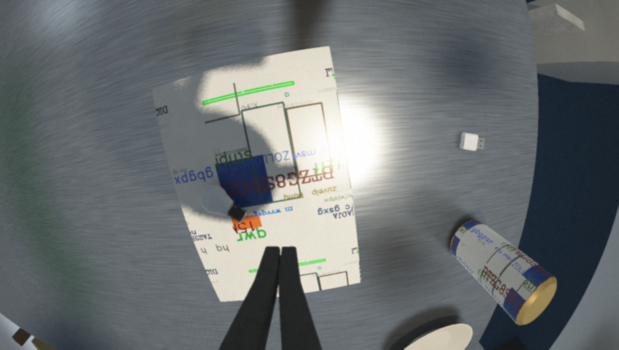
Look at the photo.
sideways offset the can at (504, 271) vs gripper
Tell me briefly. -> 19.0 cm right to line up with the can at (504, 271).
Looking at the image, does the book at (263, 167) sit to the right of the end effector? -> no
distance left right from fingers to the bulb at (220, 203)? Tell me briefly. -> Best guess: 5.2 cm left.
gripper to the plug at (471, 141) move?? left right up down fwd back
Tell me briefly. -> Move 18.6 cm right, 4.4 cm up and 10.5 cm forward.
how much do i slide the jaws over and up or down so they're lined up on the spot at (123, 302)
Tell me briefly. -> Slide 25.3 cm left and 17.9 cm down.
